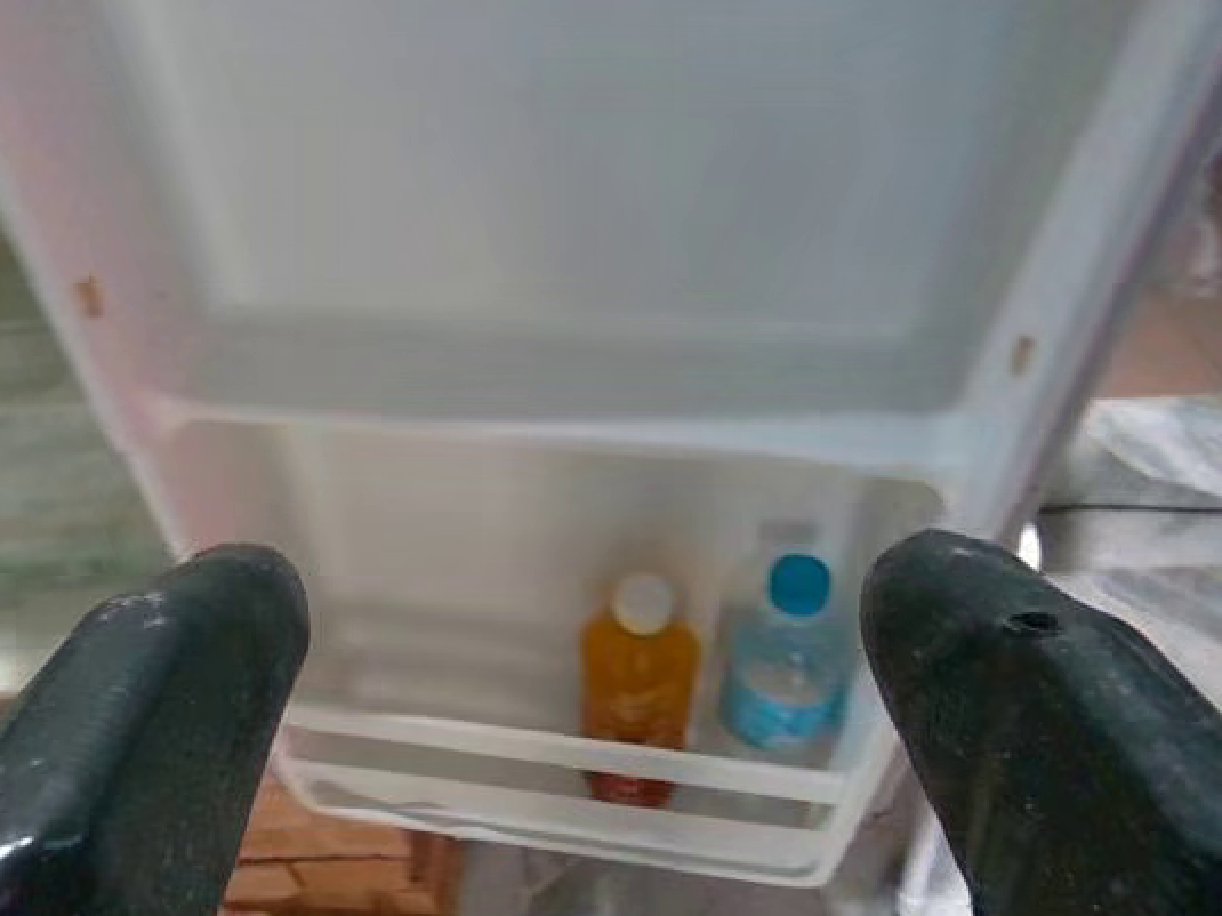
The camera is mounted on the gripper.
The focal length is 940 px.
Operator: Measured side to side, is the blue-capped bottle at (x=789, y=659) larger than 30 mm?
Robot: Yes.
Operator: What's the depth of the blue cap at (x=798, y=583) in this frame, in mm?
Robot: Around 468 mm.
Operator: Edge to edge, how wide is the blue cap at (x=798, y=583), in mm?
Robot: Around 30 mm.
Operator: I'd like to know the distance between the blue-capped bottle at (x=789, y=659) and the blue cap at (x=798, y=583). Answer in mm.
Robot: Around 47 mm.
